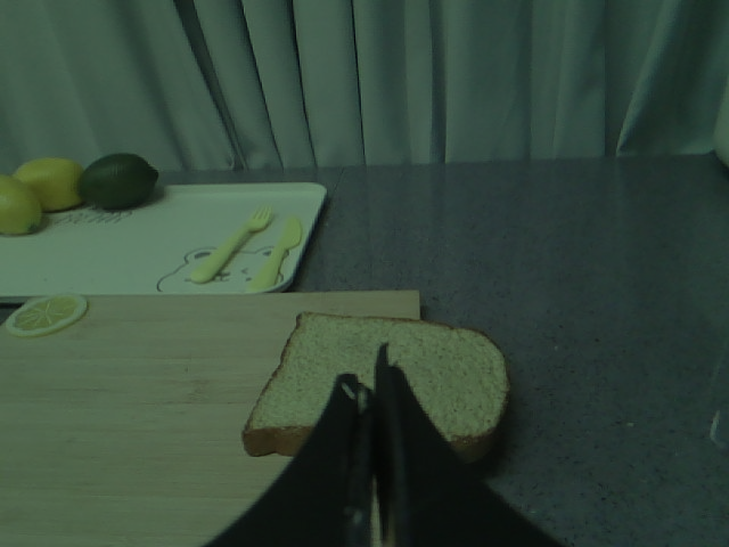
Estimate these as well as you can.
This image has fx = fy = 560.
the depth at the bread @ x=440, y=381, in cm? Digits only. 33.1
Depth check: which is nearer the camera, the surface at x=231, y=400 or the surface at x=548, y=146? surface at x=231, y=400
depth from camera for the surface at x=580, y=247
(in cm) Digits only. 52.9
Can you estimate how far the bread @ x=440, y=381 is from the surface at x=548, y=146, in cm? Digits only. 51.4
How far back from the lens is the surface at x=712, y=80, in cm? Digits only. 68.5
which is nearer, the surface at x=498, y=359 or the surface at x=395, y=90 surface at x=498, y=359
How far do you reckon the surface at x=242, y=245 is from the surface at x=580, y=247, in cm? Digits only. 32.9
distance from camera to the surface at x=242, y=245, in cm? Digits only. 56.9
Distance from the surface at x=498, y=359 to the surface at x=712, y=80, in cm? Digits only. 55.6
